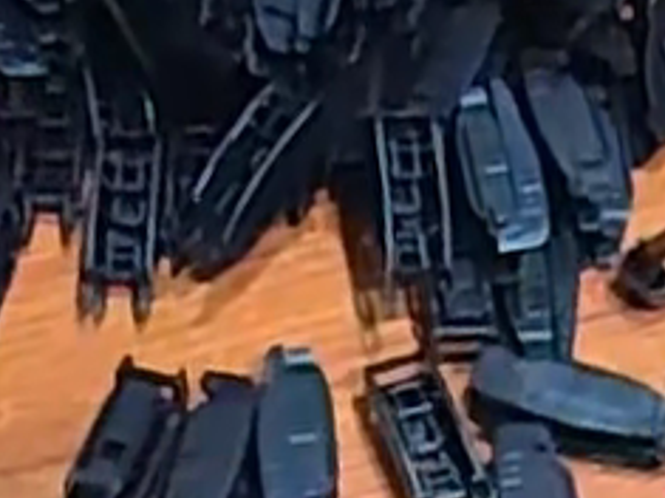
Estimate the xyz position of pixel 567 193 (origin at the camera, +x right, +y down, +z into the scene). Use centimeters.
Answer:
(5.5, -1.3, 42.4)

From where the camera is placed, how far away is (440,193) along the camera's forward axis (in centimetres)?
43.2

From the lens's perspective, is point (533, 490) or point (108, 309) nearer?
point (533, 490)

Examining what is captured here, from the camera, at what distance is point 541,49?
44.9cm

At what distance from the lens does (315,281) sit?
1.479ft

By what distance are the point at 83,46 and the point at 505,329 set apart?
0.433ft

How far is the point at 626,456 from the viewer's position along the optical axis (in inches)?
16.22

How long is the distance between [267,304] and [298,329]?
0.011 m

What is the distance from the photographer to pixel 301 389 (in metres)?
0.413

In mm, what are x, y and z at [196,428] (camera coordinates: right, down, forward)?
(-31, 41, 411)

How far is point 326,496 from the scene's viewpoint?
40.5 cm

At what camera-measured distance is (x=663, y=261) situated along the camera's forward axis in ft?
1.469

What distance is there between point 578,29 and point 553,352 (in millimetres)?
90

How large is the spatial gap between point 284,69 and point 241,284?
2.14 inches

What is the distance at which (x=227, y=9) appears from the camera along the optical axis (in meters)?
0.433

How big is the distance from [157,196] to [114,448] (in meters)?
0.072

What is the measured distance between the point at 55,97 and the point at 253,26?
2.42 inches

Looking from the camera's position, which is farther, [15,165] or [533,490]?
[15,165]

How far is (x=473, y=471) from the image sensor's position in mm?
400

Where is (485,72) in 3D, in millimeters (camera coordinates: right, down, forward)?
(38, -44, 450)
